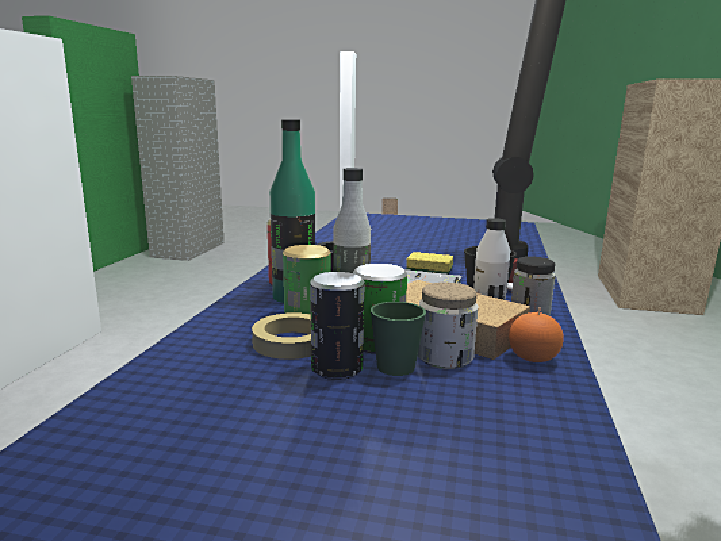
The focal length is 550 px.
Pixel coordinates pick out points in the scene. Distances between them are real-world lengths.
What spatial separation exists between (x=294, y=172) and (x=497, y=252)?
34.6 centimetres

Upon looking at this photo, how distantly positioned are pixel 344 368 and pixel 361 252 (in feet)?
0.797

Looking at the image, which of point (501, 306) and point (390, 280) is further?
point (501, 306)

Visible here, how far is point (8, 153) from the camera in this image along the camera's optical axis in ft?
6.385

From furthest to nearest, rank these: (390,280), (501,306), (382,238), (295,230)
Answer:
(382,238) → (295,230) → (501,306) → (390,280)

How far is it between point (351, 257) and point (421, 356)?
213mm

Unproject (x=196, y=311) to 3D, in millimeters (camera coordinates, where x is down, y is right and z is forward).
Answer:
(210, -831, 2777)

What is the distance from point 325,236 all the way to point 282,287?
1.726ft

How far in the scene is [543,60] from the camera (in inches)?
43.91

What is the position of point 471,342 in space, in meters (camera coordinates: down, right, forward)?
(0.093, 0.142, 0.705)

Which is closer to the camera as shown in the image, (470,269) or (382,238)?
(470,269)

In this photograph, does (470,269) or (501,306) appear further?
(470,269)

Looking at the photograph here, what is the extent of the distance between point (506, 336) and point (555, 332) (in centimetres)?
7.1

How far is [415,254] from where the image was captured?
1.159 metres

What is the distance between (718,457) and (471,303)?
1.456m

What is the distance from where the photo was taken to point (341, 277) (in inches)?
26.38

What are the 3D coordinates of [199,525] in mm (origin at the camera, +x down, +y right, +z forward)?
(204, -129, 432)

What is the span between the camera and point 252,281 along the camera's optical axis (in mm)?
1051

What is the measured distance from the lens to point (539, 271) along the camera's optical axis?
0.840m

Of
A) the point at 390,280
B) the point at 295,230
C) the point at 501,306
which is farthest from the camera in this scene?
the point at 295,230

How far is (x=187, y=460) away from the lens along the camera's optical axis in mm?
513

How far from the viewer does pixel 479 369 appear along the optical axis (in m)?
0.708

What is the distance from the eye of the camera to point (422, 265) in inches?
44.38
